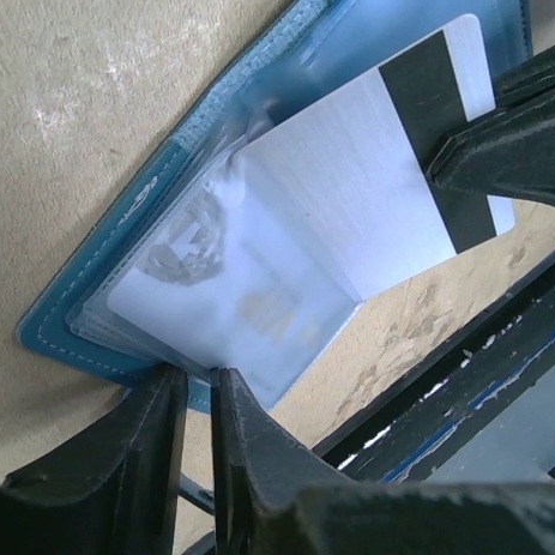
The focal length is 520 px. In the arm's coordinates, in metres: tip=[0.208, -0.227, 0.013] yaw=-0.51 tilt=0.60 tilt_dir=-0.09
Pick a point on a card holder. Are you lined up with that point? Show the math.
Card holder: pixel (104, 300)
Spot straight below the gripper: (196, 374)
Error right in the image ≈ -0.023 m
Error up in the image ≈ 0.034 m
Image right, in the arm's axes = (cos(yaw), sin(yaw)) = (cos(-0.51), sin(-0.51)) = (0.873, -0.488)
Image up, in the arm's axes = (-sin(yaw), cos(yaw)) = (0.488, 0.873)
Move = error right × image right + error up × image up = -0.023 × (0.873, -0.488) + 0.034 × (0.488, 0.873) = (-0.003, 0.041) m
Target = tip + move = (0.208, -0.227) + (-0.003, 0.041) = (0.205, -0.186) m
Length of the move = √((-0.003)² + 0.041²) = 0.041 m
Lined up (within 0.02 m)? 0.041 ≥ 0.02, so no
